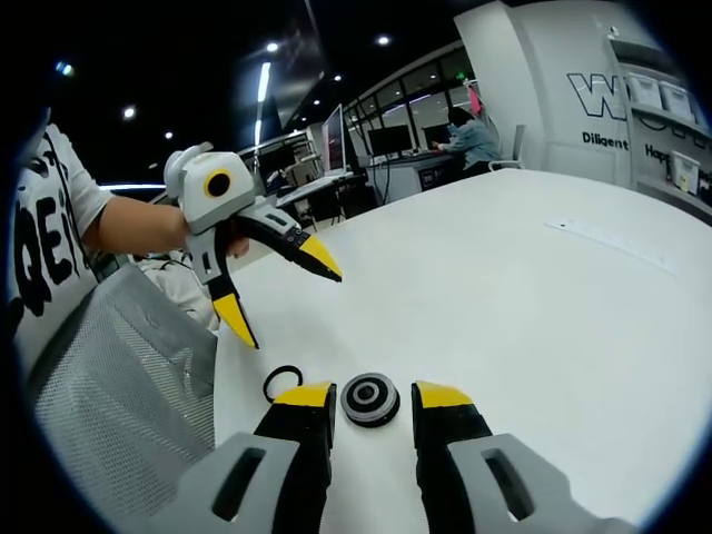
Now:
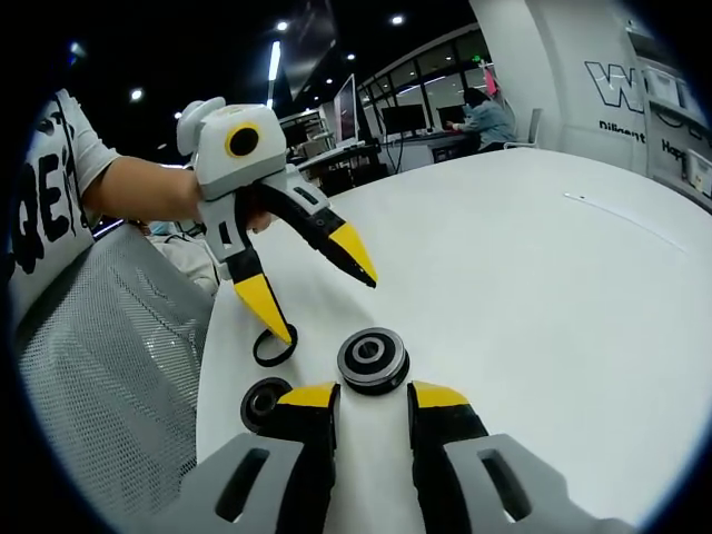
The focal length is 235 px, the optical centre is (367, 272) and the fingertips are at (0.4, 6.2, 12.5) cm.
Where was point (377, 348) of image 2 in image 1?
[373, 391]
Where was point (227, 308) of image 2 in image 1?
[227, 343]
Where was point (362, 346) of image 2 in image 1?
[360, 389]
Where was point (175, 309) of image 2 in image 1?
[180, 346]
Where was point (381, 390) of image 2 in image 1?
[378, 424]
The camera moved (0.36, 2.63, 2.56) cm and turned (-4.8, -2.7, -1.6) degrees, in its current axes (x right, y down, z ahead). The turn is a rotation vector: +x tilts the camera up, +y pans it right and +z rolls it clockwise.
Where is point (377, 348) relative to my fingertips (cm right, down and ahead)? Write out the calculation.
In image 1: (373, 391)
Lens distortion: too large to triangulate
Estimated depth ≈ 13.5 cm
Right of the camera = (x − centre x) × depth ÷ focal length = (377 − 367) × 13.5 ÷ 235 = 0.6 cm
Down from the camera = (y − centre y) × depth ÷ focal length = (348 − 272) × 13.5 ÷ 235 = 4.4 cm
Offset = (right, down, depth) − fingertips = (0.6, 4.4, 13.5) − (0.4, 6.2, 12.5) = (0.2, -1.8, 1.0) cm
Between the fingers? maybe
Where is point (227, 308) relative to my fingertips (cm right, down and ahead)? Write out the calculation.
In image 1: (227, 343)
Lens distortion: too large to triangulate
Estimated depth ≈ 25.6 cm
Right of the camera ≈ -17.6 cm
Down from the camera ≈ 4.5 cm
Offset = (right, down, depth) − fingertips = (-17.6, 4.5, 25.6) − (0.4, 6.2, 12.5) = (-18.0, -1.7, 13.1) cm
Between the fingers? no
